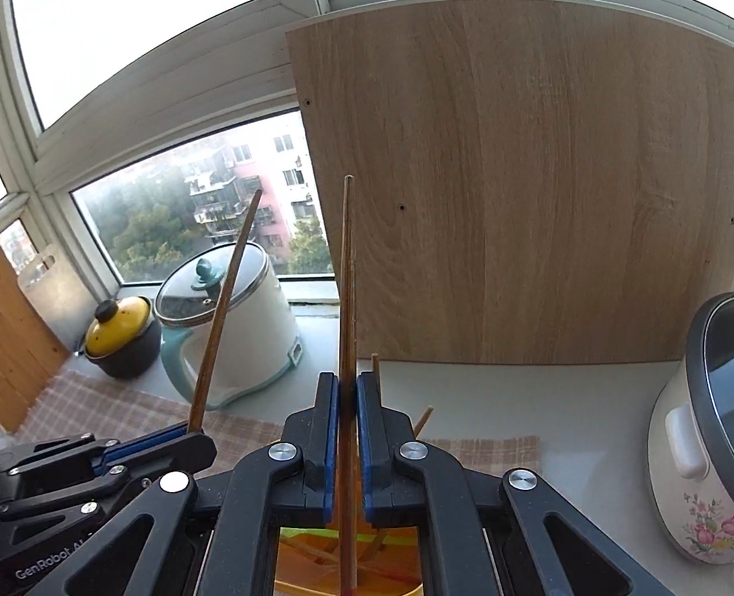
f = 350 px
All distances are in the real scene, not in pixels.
Next, the distance between the point at (145,313) and the point at (275,516). -> Somewhere around 58.6 centimeters.
The point at (145,313) is less than 100 centimeters from camera, true? -> yes
Can you see whether the point at (231,201) or the point at (470,168) is farther from the camera? -> The point at (231,201) is farther.
Need to know if the point at (275,516) is further from the camera than the point at (139,124). -> no
camera to the point at (578,181) distance pls -> 28.3 centimeters, roughly.
How far does the camera sit from the point at (303,196)? -> I'd say 50.7 centimeters.
distance from the point at (578,181) to the point at (139,124)? -> Roughly 55.8 centimeters in a straight line.
